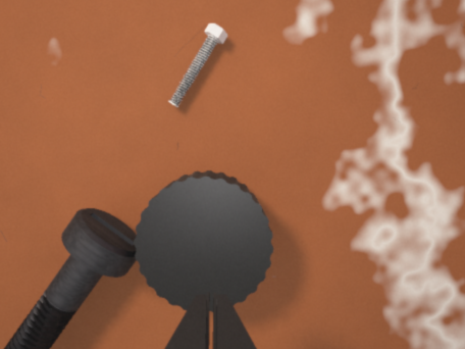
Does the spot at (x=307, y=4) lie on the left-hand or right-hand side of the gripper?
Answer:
Right
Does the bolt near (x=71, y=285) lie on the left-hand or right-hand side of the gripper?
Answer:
Left
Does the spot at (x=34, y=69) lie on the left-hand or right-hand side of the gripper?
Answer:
Left
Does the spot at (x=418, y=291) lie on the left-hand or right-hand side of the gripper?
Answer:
Right
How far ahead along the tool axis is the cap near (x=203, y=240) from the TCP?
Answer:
Around 1.4 in
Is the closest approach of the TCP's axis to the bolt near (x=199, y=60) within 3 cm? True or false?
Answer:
False
